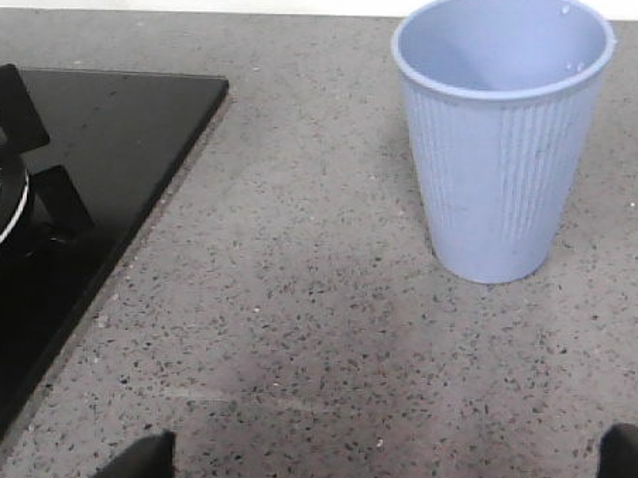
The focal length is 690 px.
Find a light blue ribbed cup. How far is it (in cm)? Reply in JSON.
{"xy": [501, 66], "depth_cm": 30.9}
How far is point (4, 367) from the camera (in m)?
0.306
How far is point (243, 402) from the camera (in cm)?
29.2
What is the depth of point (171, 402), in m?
0.295
